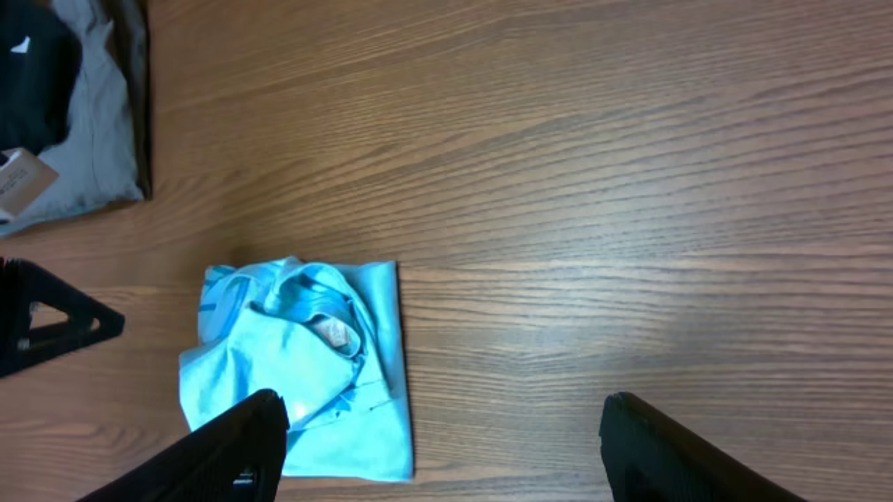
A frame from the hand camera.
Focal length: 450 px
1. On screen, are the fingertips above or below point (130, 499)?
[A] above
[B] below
A
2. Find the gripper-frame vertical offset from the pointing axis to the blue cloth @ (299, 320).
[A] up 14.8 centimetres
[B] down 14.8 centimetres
B
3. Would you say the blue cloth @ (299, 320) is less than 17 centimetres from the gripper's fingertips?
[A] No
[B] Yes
A
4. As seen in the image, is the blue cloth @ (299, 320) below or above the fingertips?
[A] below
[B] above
B
